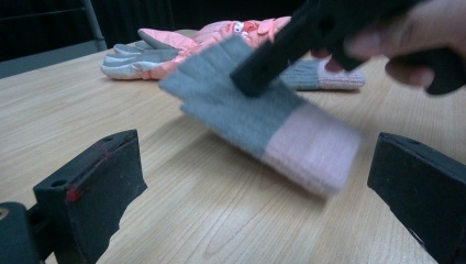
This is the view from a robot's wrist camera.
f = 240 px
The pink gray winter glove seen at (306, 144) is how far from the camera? 6 in
